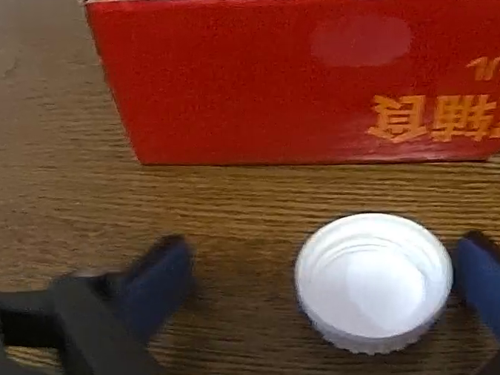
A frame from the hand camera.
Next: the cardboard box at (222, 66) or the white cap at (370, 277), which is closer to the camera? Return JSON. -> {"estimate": "white cap"}
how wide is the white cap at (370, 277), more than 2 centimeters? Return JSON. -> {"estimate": true}
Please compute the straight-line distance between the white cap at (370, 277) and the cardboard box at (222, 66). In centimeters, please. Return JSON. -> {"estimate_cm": 7.5}
